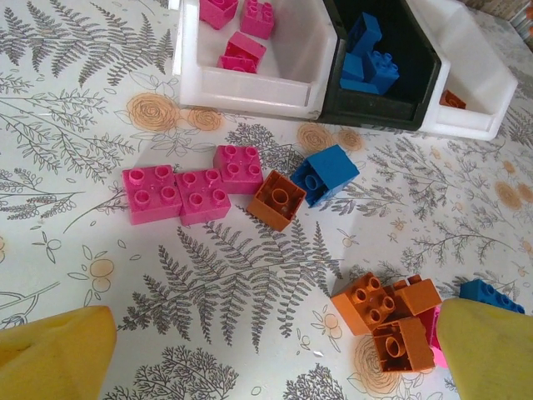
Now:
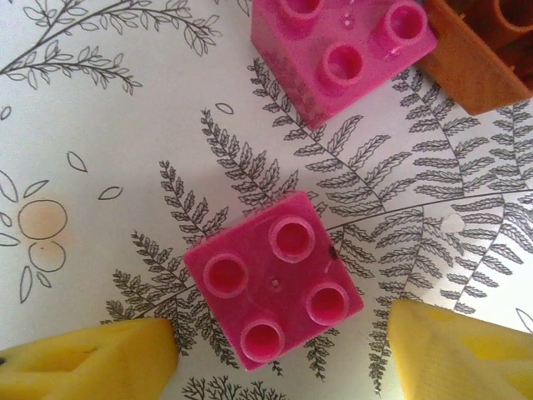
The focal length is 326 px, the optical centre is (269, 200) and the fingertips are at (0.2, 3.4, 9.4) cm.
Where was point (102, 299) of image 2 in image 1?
[125, 305]
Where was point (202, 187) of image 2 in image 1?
[176, 256]
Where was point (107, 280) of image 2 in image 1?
[129, 296]
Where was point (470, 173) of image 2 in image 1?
[285, 254]
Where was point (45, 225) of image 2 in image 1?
[102, 270]
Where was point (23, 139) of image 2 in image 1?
[99, 234]
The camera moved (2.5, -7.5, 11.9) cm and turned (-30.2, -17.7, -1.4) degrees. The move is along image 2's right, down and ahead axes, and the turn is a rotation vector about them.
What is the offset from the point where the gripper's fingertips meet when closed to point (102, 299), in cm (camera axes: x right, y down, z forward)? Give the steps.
Same point in image 1: (125, 305)
Lens distortion: small
With the camera's turn undone = (125, 305) rotated by (30.2, 17.7, 1.4) degrees = (237, 124)
Parallax in y = 124 − 299 = -175 px
Pixels from centre = 124 − 200 = -76 px
Depth = (focal length × move down − pixels from centre × move ahead) / parallax = (326 × (-7.5) − (-76) × 11.9) / (-175) = (-2445 − (-904.4)) / (-175) = -1540.6 / (-175) = 8.8 cm
Right of the camera = (x − centre x) × depth / focal length = (102 − 269) × 8.8 / 326 = -4.5 cm
Down from the camera = (y − centre y) × depth / focal length = (299 − 200) × 8.8 / 326 = 2.7 cm
Offset = (right, down, depth) − fingertips = (-4.5, 2.7, 8.8) − (0.2, 3.4, 9.4) = (-4.7, -0.7, -0.6) cm
Would closing now pinch that exact spot? maybe
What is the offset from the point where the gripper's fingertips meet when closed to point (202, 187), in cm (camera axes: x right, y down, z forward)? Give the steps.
Same point in image 1: (176, 256)
Lens distortion: small
With the camera's turn undone = (176, 256) rotated by (30.2, 17.7, 1.4) degrees = (280, 77)
Parallax in y = 77 − 187 = -110 px
Pixels from centre = 77 − 200 = -123 px
Depth = (focal length × move down − pixels from centre × move ahead) / parallax = (326 × (-7.5) − (-123) × 11.9) / (-110) = (-2445 − (-1463.7)) / (-110) = -981.3 / (-110) = 8.9 cm
Right of the camera = (x − centre x) × depth / focal length = (202 − 269) × 8.9 / 326 = -1.8 cm
Down from the camera = (y − centre y) × depth / focal length = (187 − 200) × 8.9 / 326 = -0.4 cm
Offset = (right, down, depth) − fingertips = (-1.8, -0.4, 8.9) − (0.2, 3.4, 9.4) = (-2.0, -3.8, -0.5) cm
Would closing now pinch that exact spot? no
